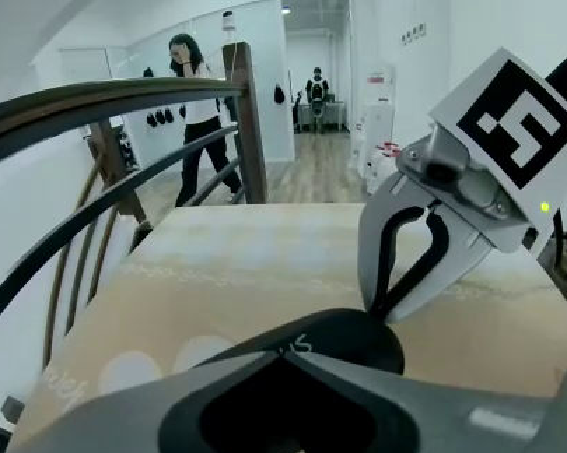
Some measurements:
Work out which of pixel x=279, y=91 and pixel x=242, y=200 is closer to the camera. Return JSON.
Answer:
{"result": "pixel x=242, y=200"}
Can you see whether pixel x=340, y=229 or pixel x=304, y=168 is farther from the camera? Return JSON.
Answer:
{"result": "pixel x=304, y=168"}
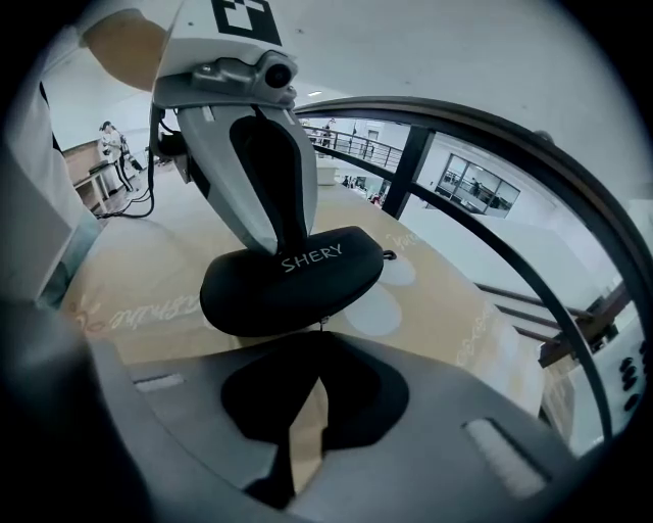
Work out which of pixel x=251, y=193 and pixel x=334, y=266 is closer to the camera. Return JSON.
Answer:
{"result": "pixel x=251, y=193"}
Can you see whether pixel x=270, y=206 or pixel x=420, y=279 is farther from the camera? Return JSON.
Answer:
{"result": "pixel x=420, y=279"}
